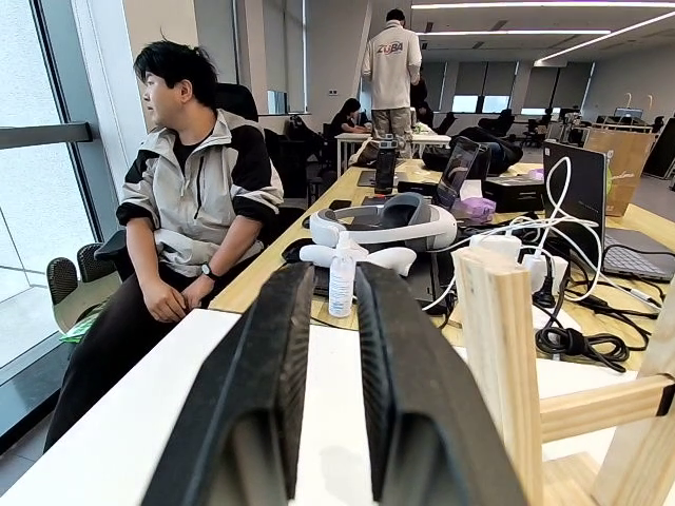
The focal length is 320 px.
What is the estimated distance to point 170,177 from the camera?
90.8 centimetres

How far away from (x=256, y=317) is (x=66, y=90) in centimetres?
162.0

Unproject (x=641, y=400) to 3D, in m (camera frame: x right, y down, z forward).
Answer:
(0.195, 0.089, 0.202)

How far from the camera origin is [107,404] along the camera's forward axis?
0.368 m

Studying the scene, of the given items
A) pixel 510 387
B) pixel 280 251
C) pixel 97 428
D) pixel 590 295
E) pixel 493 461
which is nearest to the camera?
pixel 493 461

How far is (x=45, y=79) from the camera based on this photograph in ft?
3.873

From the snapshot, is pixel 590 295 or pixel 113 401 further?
pixel 590 295

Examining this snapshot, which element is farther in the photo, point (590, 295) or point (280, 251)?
point (280, 251)

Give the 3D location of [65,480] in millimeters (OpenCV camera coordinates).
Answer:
(-246, 200, 287)

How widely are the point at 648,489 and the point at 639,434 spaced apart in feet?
0.131

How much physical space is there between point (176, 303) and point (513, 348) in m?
0.855

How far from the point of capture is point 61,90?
3.877 feet

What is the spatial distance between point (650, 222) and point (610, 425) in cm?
114.7

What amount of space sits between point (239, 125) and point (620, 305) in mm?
983

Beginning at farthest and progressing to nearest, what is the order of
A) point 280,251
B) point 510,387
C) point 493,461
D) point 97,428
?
1. point 280,251
2. point 97,428
3. point 510,387
4. point 493,461

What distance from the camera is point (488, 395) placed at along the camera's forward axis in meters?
0.177

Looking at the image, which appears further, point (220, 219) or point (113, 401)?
point (220, 219)

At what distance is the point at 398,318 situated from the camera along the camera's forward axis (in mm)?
68

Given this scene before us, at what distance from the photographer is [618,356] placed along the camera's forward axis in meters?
0.428

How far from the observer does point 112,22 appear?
1057mm

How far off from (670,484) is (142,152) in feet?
3.830

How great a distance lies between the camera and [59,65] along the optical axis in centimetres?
115.0

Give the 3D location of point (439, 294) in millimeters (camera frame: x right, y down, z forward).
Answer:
(179, 57, 548)
